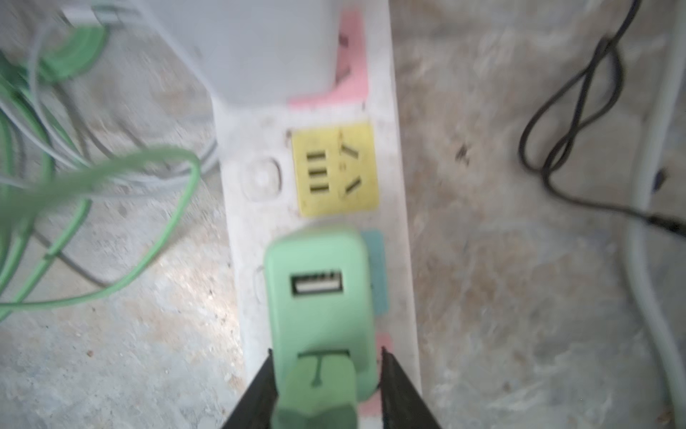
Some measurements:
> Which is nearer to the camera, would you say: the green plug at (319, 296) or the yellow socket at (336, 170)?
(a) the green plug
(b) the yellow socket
(a) the green plug
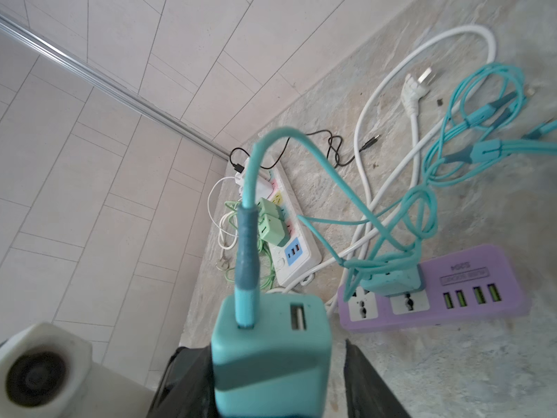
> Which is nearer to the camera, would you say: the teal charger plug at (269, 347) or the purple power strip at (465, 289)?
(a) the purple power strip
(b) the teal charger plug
(b) the teal charger plug
